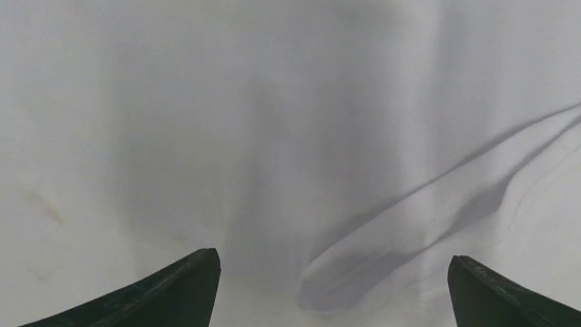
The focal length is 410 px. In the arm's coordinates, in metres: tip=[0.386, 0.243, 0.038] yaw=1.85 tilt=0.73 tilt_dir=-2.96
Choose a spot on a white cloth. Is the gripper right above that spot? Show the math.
White cloth: at (573, 219)
Where the gripper would land: (328, 254)
Offset right in the picture ~ 0.106 m
Offset up in the picture ~ 0.012 m
Picture right, in the arm's axes = (cos(yaw), sin(yaw)) = (cos(1.85), sin(1.85)) = (-0.276, 0.961)
Picture up, in the arm's axes = (-sin(yaw), cos(yaw)) = (-0.961, -0.276)
Move = offset right * picture right + offset up * picture up = 0.106 * (-0.276, 0.961) + 0.012 * (-0.961, -0.276) = (-0.041, 0.099) m
New position = tip + move = (0.386, 0.243) + (-0.041, 0.099) = (0.345, 0.342) m
Length of the move = sqrt((-0.041)**2 + 0.099**2) = 0.107 m
Lined up (within 0.02 m)? 0.107 >= 0.02, so no
